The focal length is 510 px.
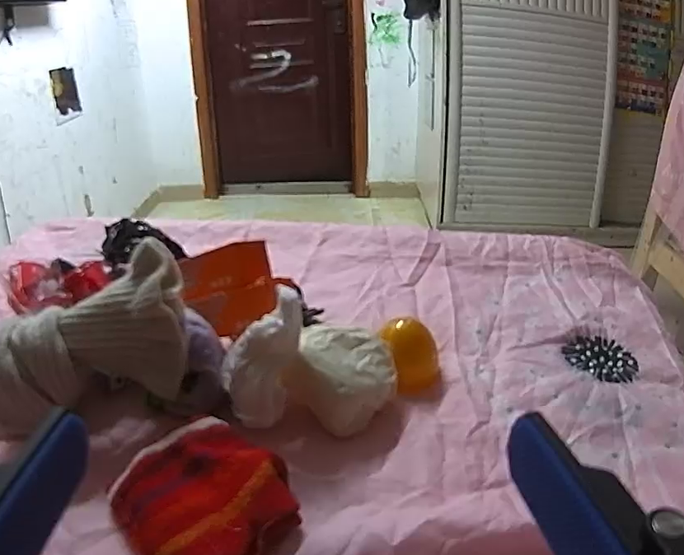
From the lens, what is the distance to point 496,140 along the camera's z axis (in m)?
2.010

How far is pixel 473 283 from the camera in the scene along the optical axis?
14.24 inches

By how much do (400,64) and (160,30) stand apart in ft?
4.161

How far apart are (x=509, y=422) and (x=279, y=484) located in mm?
124

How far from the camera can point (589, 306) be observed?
1.081ft

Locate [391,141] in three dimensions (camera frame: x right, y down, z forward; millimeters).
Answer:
(272, -723, 2630)

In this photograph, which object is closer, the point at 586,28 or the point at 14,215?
the point at 14,215

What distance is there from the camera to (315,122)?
265.2 centimetres

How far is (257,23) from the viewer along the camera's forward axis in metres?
2.411

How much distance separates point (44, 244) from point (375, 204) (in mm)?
2290

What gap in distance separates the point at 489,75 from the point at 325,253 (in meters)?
1.784

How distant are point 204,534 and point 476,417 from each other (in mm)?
147

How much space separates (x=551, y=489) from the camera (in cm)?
9.0

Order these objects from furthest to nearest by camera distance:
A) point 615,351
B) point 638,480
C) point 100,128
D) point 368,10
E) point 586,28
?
point 368,10 > point 100,128 > point 586,28 > point 615,351 > point 638,480

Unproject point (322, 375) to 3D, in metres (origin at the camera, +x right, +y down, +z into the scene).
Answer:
(-0.008, 0.044, 0.228)

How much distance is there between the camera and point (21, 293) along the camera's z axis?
0.231 meters

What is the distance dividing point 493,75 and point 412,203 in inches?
35.87

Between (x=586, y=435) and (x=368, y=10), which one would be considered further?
(x=368, y=10)

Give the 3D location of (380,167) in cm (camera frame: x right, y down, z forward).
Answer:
(21.3, -59.6, 271.3)

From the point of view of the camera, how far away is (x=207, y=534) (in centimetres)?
15.8

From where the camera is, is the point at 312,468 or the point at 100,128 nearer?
the point at 312,468

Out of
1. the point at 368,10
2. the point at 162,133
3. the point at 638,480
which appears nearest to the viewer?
the point at 638,480

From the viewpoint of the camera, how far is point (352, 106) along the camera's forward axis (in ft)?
8.347
